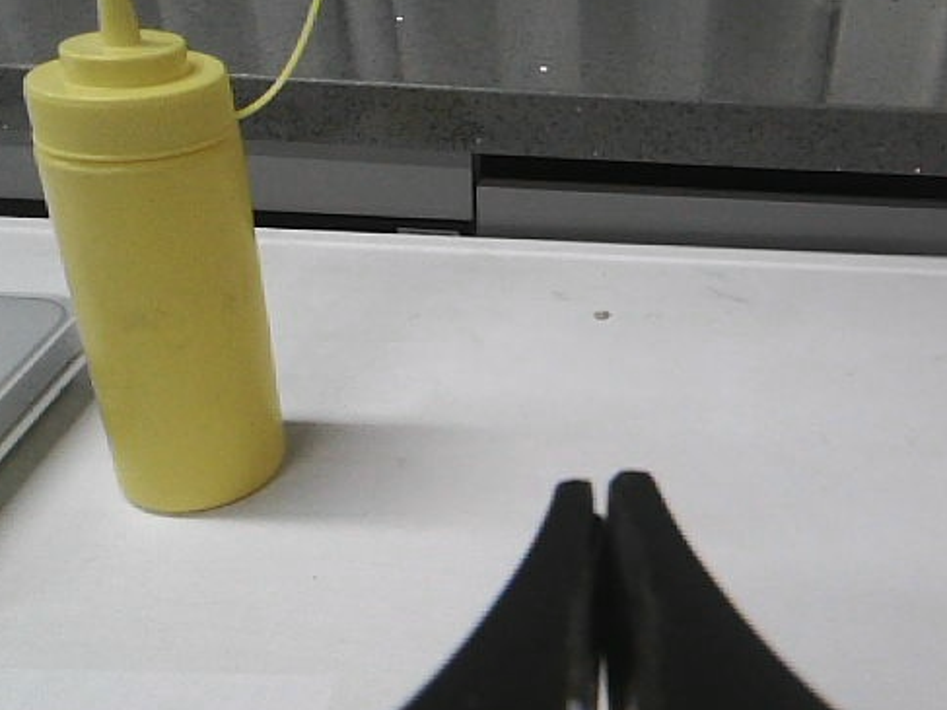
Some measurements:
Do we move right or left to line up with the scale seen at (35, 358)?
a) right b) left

b

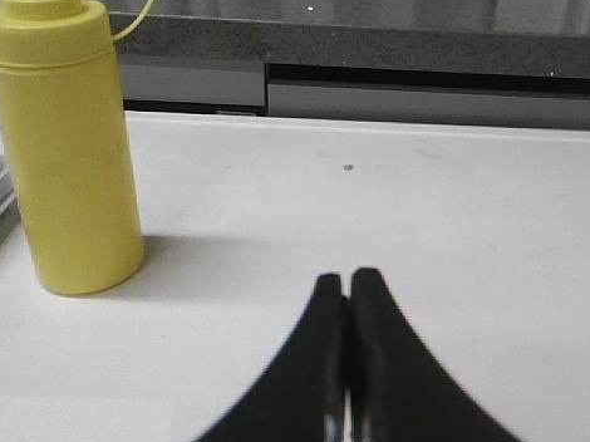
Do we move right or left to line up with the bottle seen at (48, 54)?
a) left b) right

a

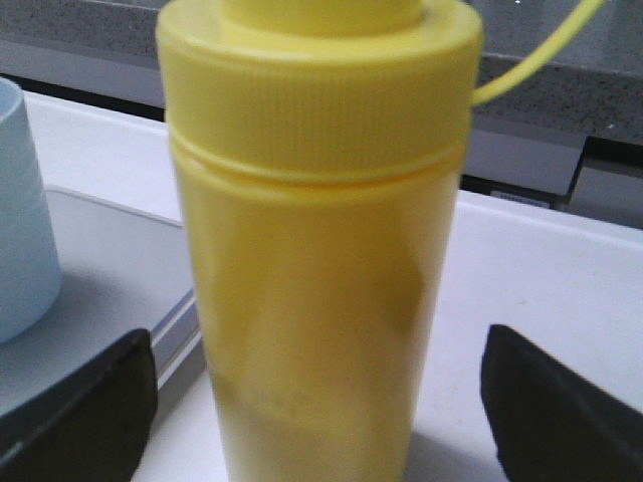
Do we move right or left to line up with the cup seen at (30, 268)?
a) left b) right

a

